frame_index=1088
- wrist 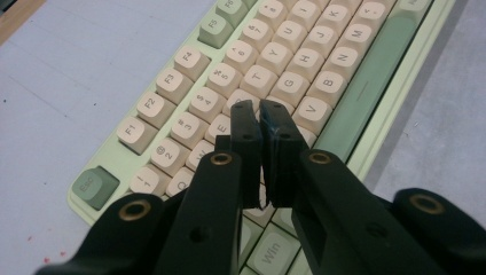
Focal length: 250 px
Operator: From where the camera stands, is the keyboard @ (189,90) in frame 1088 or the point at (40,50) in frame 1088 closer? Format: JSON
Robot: {"estimate": "keyboard @ (189,90) in frame 1088"}
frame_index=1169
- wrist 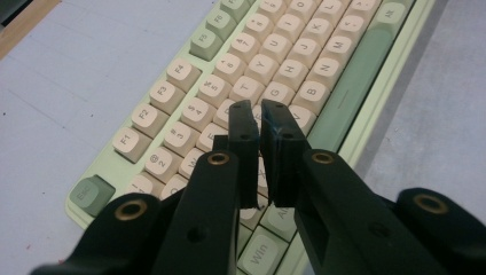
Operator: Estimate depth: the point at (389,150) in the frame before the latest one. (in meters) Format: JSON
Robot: {"estimate_m": 0.146}
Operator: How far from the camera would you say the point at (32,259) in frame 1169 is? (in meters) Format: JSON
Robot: {"estimate_m": 0.175}
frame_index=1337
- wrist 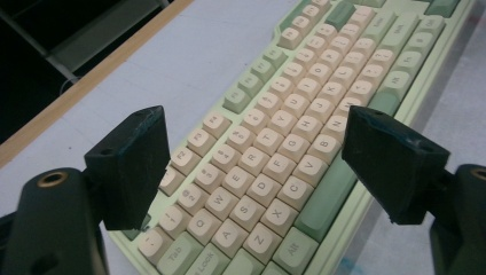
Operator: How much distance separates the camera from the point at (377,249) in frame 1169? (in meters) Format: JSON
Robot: {"estimate_m": 0.048}
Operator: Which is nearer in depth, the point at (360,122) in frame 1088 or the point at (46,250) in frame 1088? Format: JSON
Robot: {"estimate": "point at (360,122) in frame 1088"}
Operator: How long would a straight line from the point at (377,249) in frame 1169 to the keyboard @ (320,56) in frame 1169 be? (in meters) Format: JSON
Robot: {"estimate_m": 0.136}
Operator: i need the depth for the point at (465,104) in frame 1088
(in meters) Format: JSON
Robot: {"estimate_m": 0.146}
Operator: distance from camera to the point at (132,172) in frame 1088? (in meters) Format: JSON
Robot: {"estimate_m": 0.145}
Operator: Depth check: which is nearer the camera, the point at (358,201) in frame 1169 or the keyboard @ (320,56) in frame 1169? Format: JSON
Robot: {"estimate": "point at (358,201) in frame 1169"}
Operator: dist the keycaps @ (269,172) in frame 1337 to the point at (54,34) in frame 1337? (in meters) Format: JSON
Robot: {"estimate_m": 1.613}
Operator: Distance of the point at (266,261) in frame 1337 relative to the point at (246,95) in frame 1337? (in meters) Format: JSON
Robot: {"estimate_m": 0.126}
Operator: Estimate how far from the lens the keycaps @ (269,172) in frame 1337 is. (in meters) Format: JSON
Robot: {"estimate_m": 0.170}
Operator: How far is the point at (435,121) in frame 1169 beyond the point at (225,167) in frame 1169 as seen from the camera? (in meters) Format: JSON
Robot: {"estimate_m": 0.079}
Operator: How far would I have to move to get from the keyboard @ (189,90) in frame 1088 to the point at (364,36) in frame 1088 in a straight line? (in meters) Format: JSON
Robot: {"estimate_m": 0.110}
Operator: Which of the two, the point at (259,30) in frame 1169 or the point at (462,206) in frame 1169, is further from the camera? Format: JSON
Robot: {"estimate": "point at (259,30) in frame 1169"}
